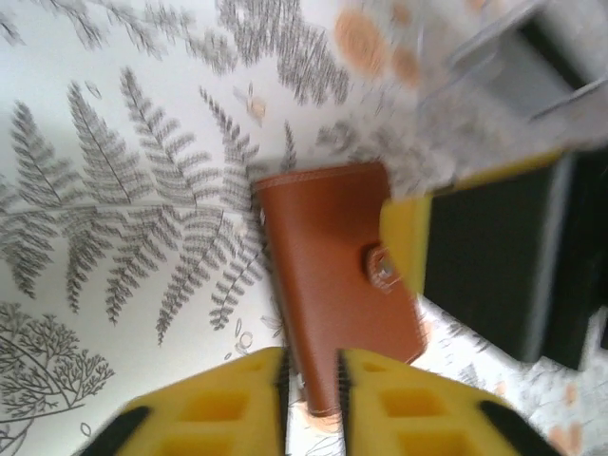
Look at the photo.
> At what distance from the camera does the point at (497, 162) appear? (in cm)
That's 30.5 cm.
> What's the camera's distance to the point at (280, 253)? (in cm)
Looks like 15.6 cm.
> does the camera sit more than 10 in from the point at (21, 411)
no
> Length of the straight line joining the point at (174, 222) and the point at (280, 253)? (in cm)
Straight line: 4.4 cm.
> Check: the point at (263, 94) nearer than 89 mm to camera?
no
